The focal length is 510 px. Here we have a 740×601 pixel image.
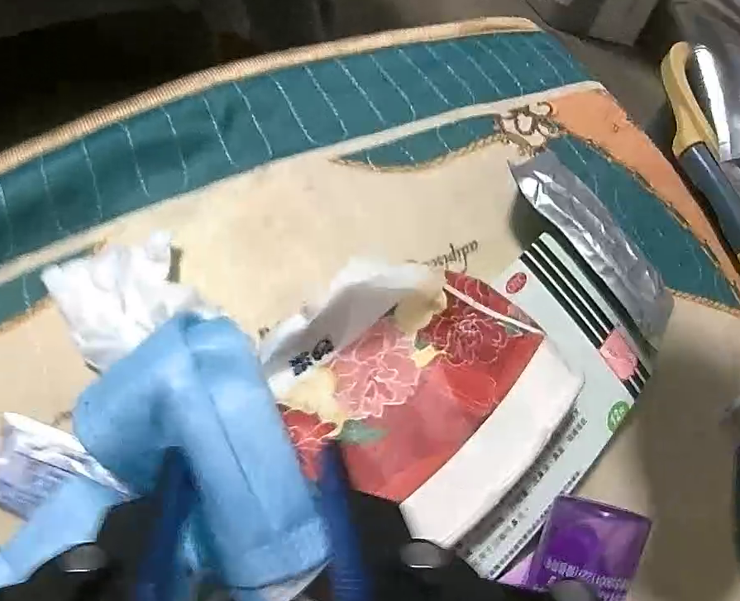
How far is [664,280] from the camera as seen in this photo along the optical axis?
22.7cm

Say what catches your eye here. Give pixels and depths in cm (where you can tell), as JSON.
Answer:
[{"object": "light blue face mask", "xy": [207, 419], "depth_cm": 10.7}, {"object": "silver foil pouch", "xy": [587, 237], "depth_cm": 19.1}, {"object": "cloth-covered low table", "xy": [174, 138], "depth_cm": 19.6}, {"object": "small clear sachet", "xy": [33, 469]}, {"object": "floral red packet", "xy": [430, 394], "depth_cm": 14.1}]

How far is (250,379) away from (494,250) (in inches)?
5.12

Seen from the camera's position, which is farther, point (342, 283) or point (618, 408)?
point (618, 408)

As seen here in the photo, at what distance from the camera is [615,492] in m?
0.174

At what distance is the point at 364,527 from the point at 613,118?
284 millimetres

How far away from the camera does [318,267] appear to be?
0.618 feet

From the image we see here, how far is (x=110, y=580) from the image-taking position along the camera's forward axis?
0.207ft

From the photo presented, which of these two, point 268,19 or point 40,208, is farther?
point 268,19

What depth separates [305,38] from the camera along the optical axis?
46.4 cm

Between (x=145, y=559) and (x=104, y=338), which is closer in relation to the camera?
(x=145, y=559)

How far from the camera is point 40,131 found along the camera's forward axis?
0.462 m

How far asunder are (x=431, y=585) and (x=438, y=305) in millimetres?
94

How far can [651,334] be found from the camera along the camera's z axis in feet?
0.615

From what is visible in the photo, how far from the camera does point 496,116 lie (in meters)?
0.248

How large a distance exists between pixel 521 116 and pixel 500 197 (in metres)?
0.063

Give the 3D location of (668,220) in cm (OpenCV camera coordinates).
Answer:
(16.8, -4.6, 24.6)

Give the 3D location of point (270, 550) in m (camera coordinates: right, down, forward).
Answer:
(-0.020, 0.056, 0.102)
